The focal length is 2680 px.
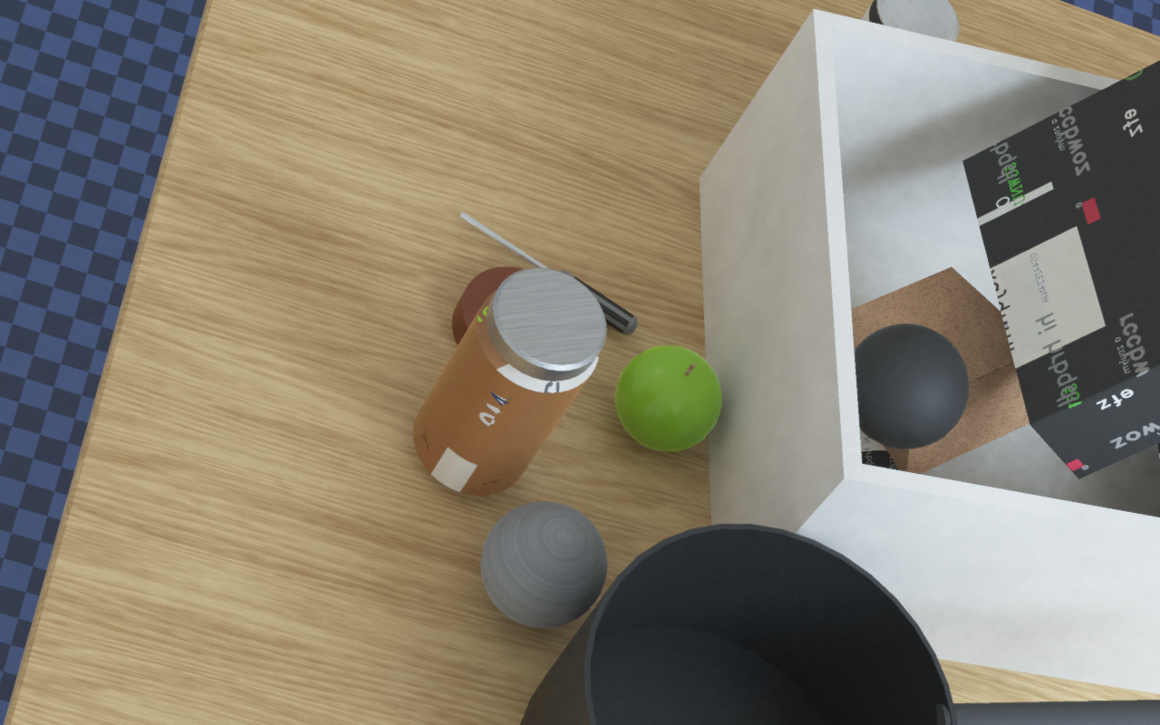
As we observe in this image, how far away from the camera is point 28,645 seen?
4.345ft

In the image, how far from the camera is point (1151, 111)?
145.6cm

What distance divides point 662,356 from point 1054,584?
24.6cm

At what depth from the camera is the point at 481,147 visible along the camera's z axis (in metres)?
1.580

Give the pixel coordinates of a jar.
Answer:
(509, 381)

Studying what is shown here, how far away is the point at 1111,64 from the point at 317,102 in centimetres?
56.9

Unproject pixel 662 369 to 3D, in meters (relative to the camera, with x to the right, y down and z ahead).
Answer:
(0.046, 0.004, 1.476)

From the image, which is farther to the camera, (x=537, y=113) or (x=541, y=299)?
(x=537, y=113)

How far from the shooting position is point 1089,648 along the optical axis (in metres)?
1.496

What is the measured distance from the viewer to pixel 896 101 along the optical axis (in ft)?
5.069

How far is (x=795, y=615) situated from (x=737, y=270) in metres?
0.218

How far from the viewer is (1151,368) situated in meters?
1.364

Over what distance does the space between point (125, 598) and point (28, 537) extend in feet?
2.759

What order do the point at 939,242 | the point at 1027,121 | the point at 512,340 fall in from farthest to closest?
1. the point at 939,242
2. the point at 1027,121
3. the point at 512,340

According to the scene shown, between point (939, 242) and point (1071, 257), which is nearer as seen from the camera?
point (1071, 257)

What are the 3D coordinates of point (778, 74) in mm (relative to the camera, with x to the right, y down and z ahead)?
(113, -164, 1526)

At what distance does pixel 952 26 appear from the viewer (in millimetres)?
1574

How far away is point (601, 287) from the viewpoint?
61.33 inches
